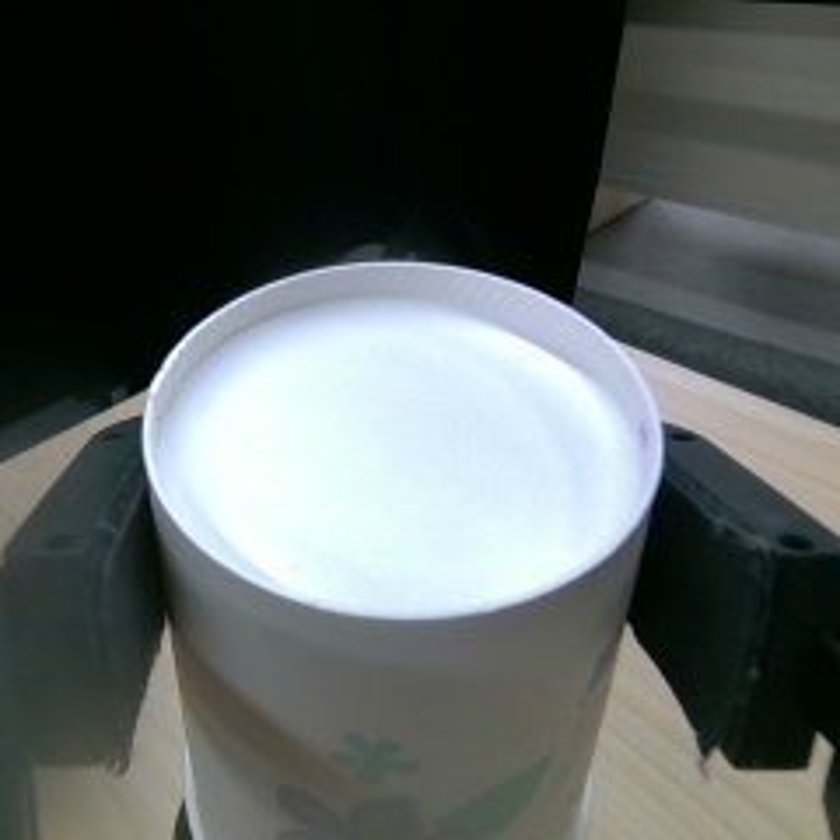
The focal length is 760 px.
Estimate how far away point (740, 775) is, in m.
0.282
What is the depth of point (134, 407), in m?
0.526
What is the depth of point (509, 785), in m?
0.081
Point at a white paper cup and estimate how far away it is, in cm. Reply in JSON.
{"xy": [400, 428], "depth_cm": 8.5}
